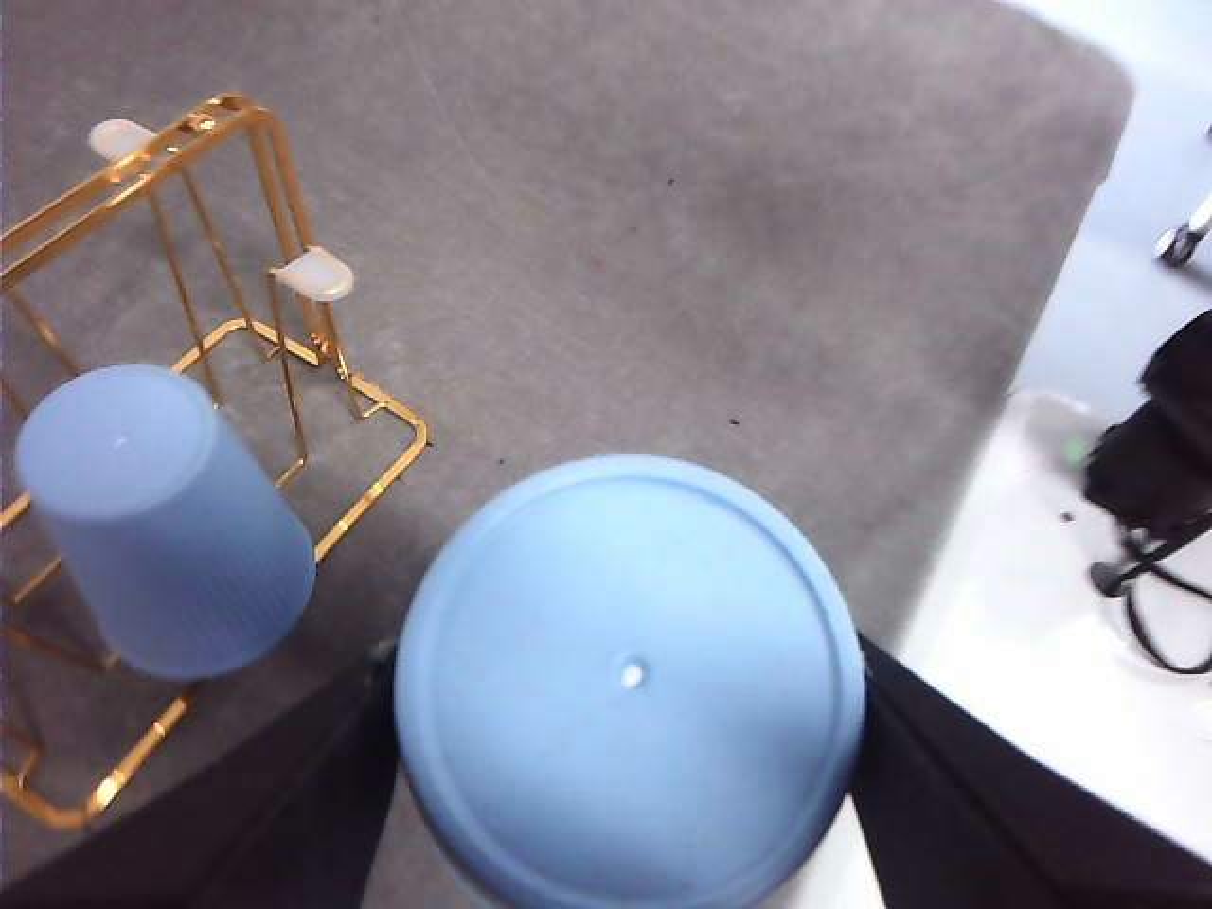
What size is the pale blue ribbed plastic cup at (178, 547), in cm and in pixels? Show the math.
True size: about 12.3 cm
Edges: (63, 387), (256, 656)
Size in pixels = sqrt((256 - 63)^2 + (656 - 387)^2) = 331 px
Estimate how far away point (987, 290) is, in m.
0.556
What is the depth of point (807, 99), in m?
0.633
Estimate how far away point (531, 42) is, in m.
0.627
